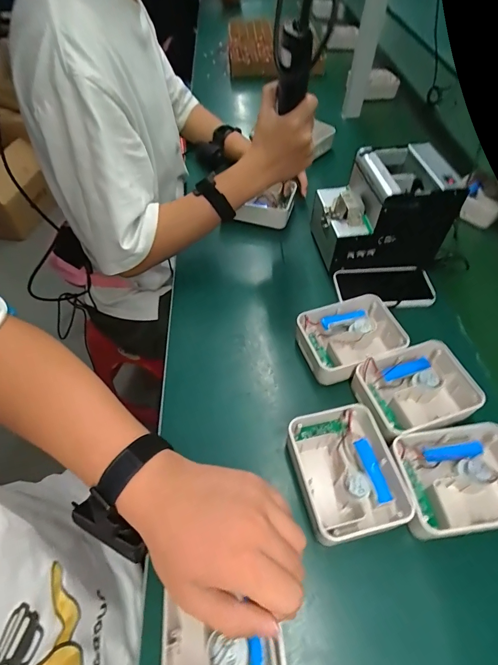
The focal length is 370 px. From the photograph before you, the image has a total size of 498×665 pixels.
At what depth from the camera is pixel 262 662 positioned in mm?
301

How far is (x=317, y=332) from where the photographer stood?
50.7cm

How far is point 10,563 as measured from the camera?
24.1cm

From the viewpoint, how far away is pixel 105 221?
47.2 cm

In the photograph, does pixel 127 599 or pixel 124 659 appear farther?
pixel 127 599

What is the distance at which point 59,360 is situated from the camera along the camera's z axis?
1.143ft

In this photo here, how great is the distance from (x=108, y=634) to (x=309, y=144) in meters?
0.60

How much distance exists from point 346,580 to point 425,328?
0.35m

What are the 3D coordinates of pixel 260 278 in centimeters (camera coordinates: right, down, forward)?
(2.0, -9.3, 63.1)

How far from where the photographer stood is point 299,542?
0.30 m

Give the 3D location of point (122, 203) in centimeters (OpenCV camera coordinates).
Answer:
(-16.2, -16.4, 46.7)

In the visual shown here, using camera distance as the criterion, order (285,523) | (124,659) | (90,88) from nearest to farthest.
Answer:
(285,523), (124,659), (90,88)

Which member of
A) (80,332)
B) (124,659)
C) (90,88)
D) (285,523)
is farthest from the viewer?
(80,332)

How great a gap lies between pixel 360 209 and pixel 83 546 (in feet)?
1.85

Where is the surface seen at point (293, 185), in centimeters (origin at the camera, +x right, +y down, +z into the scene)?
(8.5, -27.5, 68.8)

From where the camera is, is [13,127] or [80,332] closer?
[80,332]

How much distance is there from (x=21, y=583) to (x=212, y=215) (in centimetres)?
46.2

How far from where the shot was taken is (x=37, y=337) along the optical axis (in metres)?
0.35

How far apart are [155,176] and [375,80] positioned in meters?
0.84

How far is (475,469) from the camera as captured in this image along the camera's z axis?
0.38 metres

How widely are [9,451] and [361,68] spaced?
1.04m

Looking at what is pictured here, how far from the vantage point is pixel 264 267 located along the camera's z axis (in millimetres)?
637
